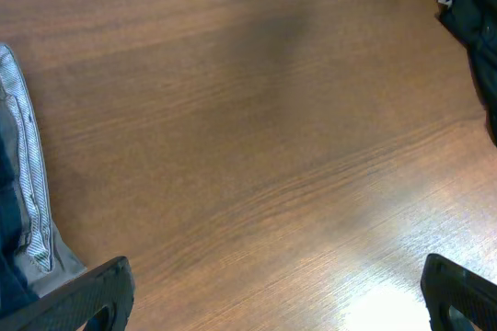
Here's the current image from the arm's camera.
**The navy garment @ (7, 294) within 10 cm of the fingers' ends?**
no

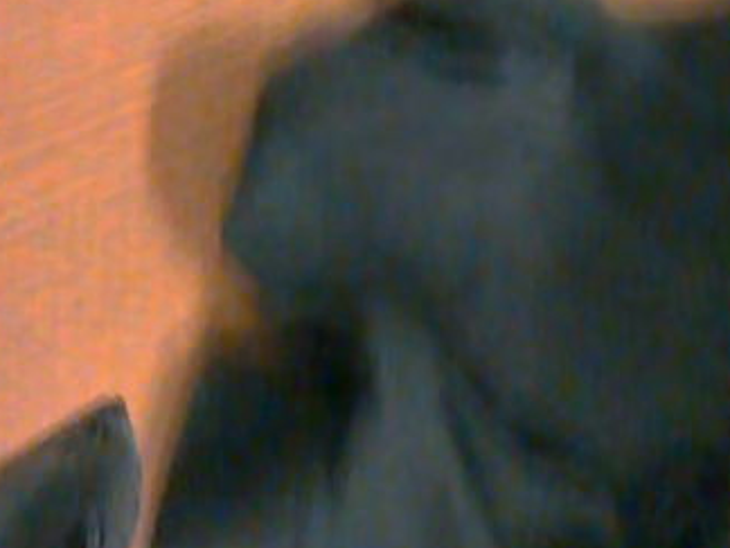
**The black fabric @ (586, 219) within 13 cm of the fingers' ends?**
no

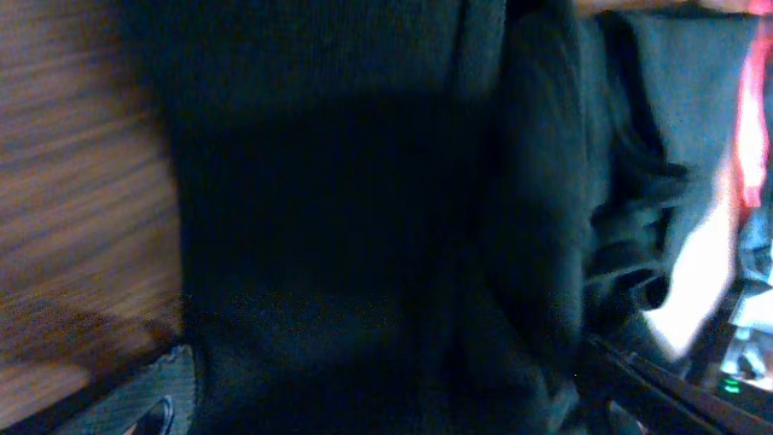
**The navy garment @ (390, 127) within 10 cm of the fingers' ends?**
yes

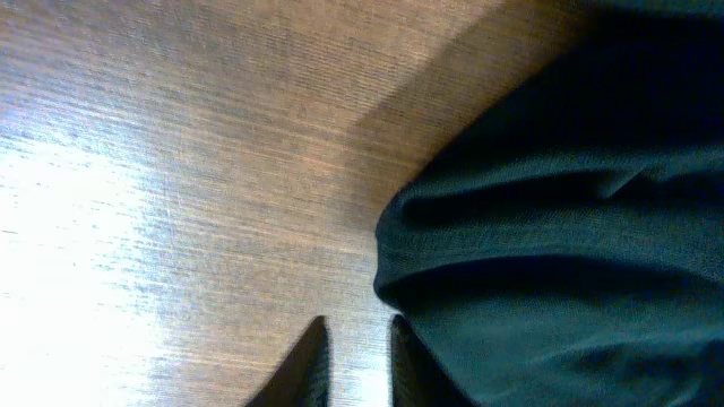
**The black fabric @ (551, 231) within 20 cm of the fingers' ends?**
yes

